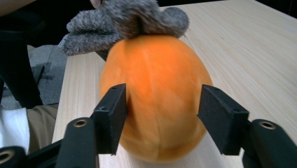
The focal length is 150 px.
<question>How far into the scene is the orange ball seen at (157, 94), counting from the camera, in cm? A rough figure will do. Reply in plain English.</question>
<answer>The depth of the orange ball seen at (157, 94) is 9 cm.</answer>
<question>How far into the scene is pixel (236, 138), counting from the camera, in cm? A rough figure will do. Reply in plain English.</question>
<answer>The depth of pixel (236, 138) is 7 cm.</answer>
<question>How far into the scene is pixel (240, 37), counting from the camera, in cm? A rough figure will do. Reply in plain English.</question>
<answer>The depth of pixel (240, 37) is 36 cm.</answer>
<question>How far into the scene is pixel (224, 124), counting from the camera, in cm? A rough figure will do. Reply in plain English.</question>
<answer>The depth of pixel (224, 124) is 7 cm.</answer>
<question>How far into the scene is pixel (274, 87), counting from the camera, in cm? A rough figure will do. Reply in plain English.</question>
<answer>The depth of pixel (274, 87) is 25 cm.</answer>
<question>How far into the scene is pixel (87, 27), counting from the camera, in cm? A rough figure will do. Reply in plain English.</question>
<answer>The depth of pixel (87, 27) is 15 cm.</answer>
